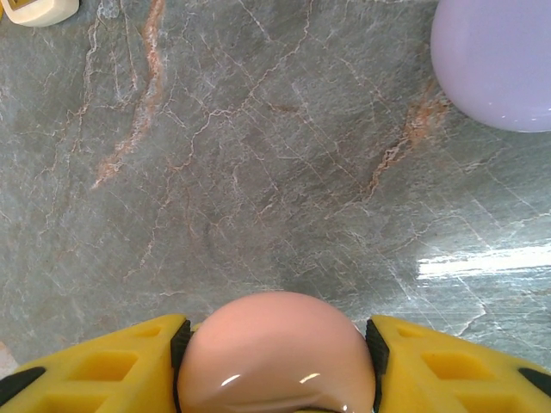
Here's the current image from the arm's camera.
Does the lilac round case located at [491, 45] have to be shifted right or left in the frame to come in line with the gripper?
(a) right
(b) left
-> (b) left
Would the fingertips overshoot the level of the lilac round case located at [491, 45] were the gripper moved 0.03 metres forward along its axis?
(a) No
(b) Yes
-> (b) Yes
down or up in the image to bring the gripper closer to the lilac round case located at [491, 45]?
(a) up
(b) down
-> (a) up
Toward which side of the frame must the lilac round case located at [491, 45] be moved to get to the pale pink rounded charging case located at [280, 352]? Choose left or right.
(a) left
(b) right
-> (a) left
